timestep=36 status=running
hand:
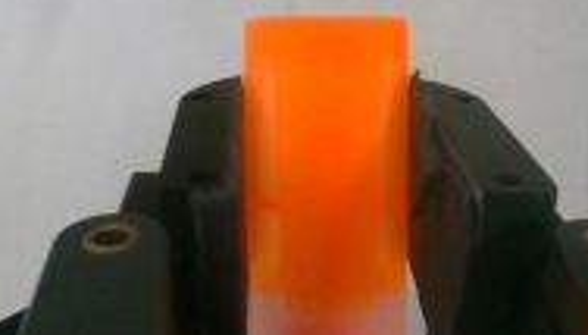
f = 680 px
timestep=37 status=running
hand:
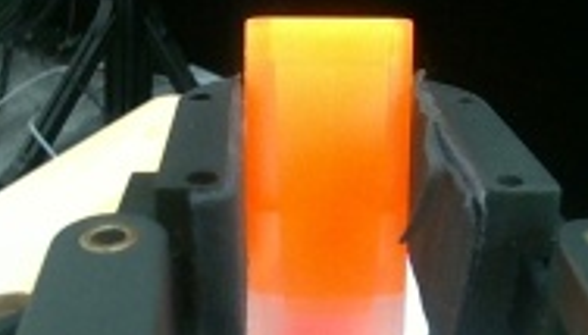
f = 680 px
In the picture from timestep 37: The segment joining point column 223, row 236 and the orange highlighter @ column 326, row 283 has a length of 2.8cm.
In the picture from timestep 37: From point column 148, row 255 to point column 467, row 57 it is 112.7cm.
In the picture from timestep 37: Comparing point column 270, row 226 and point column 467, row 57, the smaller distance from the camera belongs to point column 270, row 226.
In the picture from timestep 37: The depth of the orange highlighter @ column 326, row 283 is 10.4cm.
